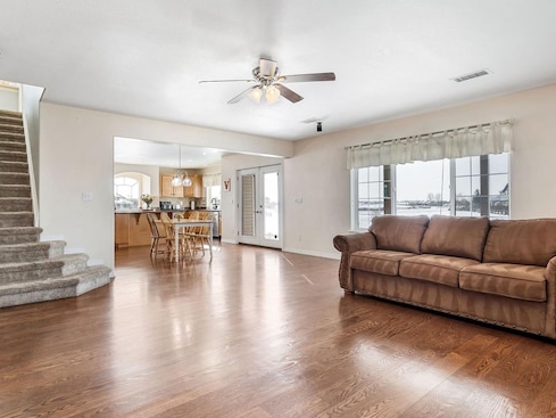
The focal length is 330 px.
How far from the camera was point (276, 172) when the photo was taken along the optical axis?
26.2 feet

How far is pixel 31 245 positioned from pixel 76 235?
67 cm

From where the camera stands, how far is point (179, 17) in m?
2.41

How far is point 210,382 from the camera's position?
6.35 feet

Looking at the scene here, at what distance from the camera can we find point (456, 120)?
495cm

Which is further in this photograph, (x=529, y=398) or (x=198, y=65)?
(x=198, y=65)

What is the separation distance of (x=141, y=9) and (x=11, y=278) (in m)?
3.27

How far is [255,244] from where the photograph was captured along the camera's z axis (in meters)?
8.60

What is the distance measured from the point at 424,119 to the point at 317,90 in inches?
85.7

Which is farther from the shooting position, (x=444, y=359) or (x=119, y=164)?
(x=119, y=164)

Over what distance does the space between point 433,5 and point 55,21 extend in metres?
2.82

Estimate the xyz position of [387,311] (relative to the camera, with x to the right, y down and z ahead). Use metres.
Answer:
(1.08, 1.02, 3.36)

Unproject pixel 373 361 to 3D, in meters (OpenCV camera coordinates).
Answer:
(0.63, 1.02, 2.25)

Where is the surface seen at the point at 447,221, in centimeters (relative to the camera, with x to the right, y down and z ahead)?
(189, 14, 381)

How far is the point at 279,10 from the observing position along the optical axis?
236 cm

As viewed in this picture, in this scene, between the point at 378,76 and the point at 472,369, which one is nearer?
the point at 472,369

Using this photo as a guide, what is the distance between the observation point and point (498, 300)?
9.45 ft

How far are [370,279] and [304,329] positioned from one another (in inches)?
50.7

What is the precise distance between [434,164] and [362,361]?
3958 millimetres

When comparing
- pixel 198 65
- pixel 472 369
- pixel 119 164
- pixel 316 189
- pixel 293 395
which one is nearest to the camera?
pixel 293 395

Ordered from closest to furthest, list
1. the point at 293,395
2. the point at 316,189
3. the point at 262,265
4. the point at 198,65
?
the point at 293,395 < the point at 198,65 < the point at 262,265 < the point at 316,189

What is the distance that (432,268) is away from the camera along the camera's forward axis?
3246 millimetres

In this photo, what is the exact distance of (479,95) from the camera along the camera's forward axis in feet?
14.7
